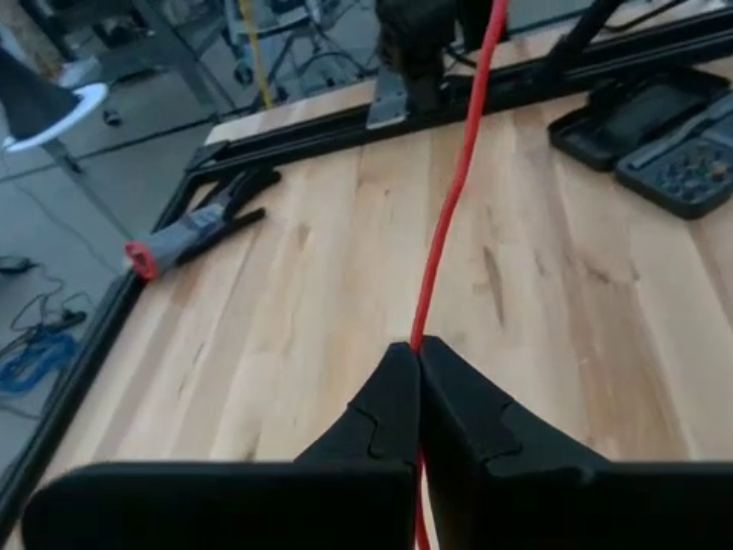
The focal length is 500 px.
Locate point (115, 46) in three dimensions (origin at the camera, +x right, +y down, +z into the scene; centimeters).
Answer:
(-182.2, -165.7, 359.4)

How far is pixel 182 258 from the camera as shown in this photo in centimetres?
63.5

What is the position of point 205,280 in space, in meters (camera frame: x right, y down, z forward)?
(-0.193, 0.006, 0.596)

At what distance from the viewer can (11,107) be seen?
5.672ft

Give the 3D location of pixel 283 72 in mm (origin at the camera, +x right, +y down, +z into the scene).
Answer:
(-488, -1189, 2918)

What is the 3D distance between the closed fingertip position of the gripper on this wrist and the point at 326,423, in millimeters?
313

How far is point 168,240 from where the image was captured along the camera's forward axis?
2.030ft

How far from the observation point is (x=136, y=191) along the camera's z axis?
2833mm

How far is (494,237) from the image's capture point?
475 mm

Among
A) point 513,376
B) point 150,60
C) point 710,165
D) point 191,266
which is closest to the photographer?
point 513,376

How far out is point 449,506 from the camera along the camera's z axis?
0.248 ft

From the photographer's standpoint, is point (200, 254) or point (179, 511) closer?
point (179, 511)

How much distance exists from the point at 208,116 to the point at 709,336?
3.296 meters

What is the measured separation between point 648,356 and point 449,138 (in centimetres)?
36.8

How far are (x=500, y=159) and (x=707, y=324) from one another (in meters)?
0.281

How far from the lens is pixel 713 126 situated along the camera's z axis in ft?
1.458

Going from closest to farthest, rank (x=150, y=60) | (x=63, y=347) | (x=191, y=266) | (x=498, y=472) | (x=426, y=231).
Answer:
(x=498, y=472), (x=426, y=231), (x=191, y=266), (x=63, y=347), (x=150, y=60)

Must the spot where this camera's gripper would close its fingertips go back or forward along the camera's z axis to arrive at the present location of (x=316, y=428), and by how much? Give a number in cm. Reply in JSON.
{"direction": "forward", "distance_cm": 29.2}

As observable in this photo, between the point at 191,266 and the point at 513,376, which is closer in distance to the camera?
the point at 513,376

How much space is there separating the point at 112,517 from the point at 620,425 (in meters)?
0.350

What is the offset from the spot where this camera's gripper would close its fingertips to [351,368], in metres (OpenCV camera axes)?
(-0.024, 0.061, 0.321)

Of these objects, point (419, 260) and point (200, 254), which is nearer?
point (419, 260)

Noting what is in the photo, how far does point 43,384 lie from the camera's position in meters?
1.905

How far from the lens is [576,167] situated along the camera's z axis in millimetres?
501

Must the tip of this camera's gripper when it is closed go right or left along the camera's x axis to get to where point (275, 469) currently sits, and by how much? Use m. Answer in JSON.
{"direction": "left", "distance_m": 0.017}

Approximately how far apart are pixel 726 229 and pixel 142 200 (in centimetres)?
280.5

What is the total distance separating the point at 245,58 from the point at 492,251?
3.146m
